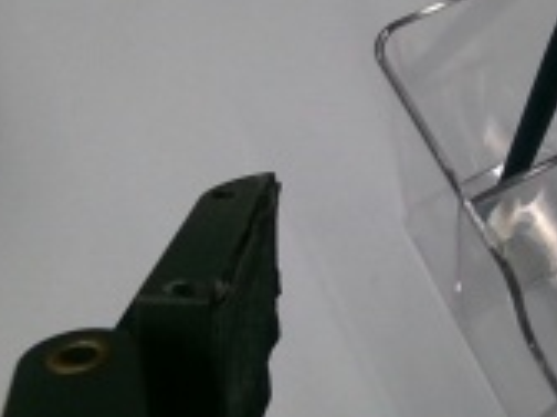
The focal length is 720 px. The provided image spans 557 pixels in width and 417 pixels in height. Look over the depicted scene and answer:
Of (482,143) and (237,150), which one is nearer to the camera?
(482,143)

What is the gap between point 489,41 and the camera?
0.566 ft

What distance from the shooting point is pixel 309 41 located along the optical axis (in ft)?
0.92

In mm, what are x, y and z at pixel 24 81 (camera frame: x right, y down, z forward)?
(-101, -52, 299)

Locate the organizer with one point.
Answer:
(452, 110)

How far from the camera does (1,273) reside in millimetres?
268

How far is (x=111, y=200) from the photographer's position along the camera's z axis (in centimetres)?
27.1

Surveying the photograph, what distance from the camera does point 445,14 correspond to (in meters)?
0.16

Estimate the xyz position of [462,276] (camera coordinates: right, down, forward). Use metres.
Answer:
(0.048, 0.017, 0.182)

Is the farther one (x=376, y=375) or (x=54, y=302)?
(x=54, y=302)

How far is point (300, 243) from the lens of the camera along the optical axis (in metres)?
0.25

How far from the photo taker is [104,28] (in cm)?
30.2

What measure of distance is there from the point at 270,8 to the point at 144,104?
0.06 metres

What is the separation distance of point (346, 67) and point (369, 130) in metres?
0.03

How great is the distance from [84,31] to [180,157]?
76mm

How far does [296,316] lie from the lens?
24.0 centimetres

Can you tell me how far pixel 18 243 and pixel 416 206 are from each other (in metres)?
0.15

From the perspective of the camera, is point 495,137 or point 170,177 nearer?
point 495,137
